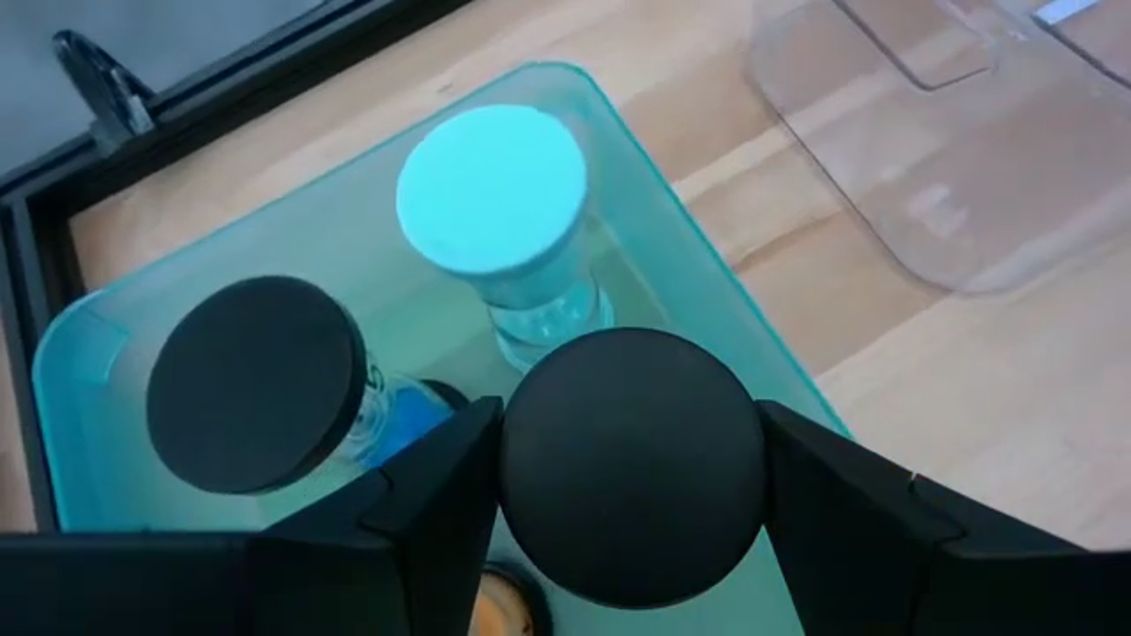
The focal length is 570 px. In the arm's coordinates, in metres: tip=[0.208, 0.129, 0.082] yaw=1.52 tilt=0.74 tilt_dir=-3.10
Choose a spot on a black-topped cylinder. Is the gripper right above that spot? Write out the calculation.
Black-topped cylinder: at (628, 469)
Going straight down, the gripper lands at: (623, 423)
Gap right in the picture: about 0.001 m
Gap up in the picture: about -0.011 m
Picture right, in the arm's axes = (cos(yaw), sin(yaw)) = (cos(1.52), sin(1.52)) = (0.051, 0.999)
Picture up, in the arm's axes = (-sin(yaw), cos(yaw)) = (-0.999, 0.051)
Move = gap right * picture right + gap up * picture up = 0.001 * (0.051, 0.999) + (-0.011) * (-0.999, 0.051) = (0.011, 0.000) m
New position = tip + move = (0.208, 0.129) + (0.011, 0.000) = (0.219, 0.129) m
Length of the move = sqrt(0.011^2 + 0.000^2) = 0.011 m
Lined up (within 0.02 m)? 0.011 < 0.02, so yes
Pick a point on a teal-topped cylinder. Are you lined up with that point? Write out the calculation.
Teal-topped cylinder: at (492, 186)
Going straight down, the gripper lands at: (623, 423)
Gap right in the picture: about -0.028 m
Gap up in the picture: about 0.053 m
Picture right, in the arm's axes = (cos(yaw), sin(yaw)) = (cos(1.52), sin(1.52)) = (0.051, 0.999)
Picture up, in the arm's axes = (-sin(yaw), cos(yaw)) = (-0.999, 0.051)
Move = gap right * picture right + gap up * picture up = -0.028 * (0.051, 0.999) + 0.053 * (-0.999, 0.051) = (-0.054, -0.025) m
New position = tip + move = (0.208, 0.129) + (-0.054, -0.025) = (0.154, 0.104) m
Length of the move = sqrt((-0.054)^2 + (-0.025)^2) = 0.060 m
Lined up (within 0.02 m)? 0.060 >= 0.02, so no
